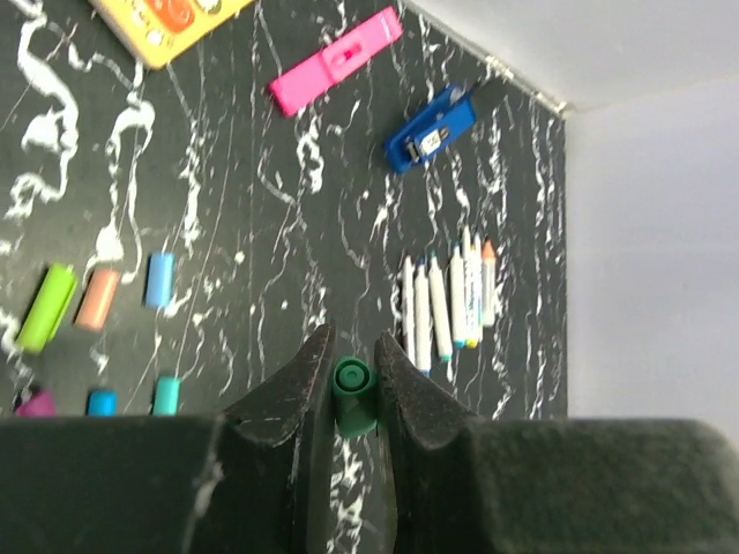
Q1. What's the span of the green pen cap at (x=52, y=300) along its longest direction?
a: 2.6 centimeters
b: 4.2 centimeters
A1. b

